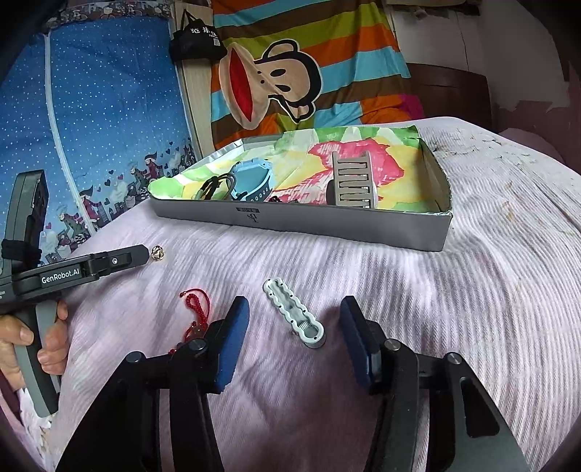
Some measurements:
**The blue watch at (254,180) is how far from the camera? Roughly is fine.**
That's 24 cm.

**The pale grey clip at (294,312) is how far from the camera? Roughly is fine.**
That's 12 cm.

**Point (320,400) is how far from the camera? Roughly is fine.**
That's 9 cm.

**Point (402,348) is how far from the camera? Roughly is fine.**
That's 7 cm.

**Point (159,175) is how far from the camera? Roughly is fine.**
That's 89 cm.

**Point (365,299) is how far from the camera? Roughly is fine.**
That's 12 cm.

